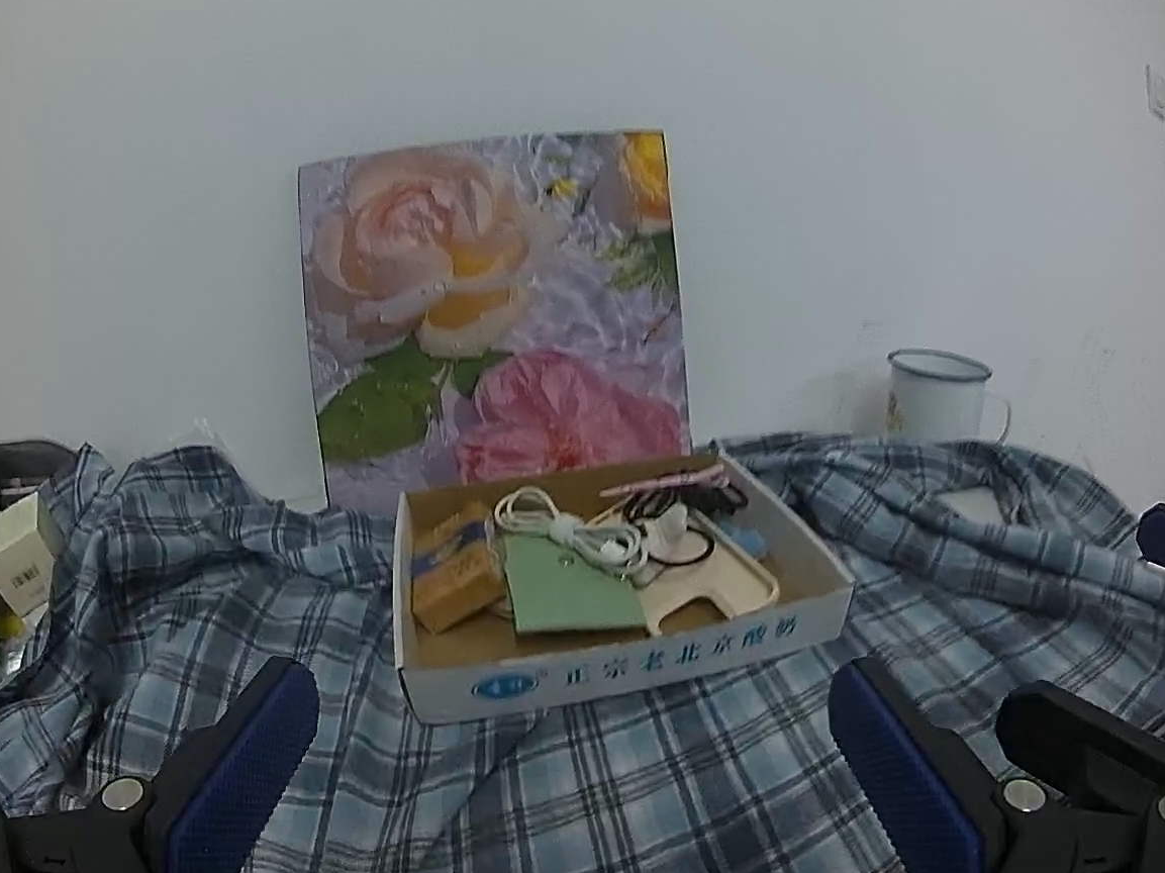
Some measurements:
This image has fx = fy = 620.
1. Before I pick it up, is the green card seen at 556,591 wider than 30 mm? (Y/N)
Y
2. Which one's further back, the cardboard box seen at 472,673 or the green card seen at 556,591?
green card
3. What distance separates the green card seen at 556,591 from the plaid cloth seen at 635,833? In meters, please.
0.143
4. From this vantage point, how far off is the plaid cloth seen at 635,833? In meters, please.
0.224
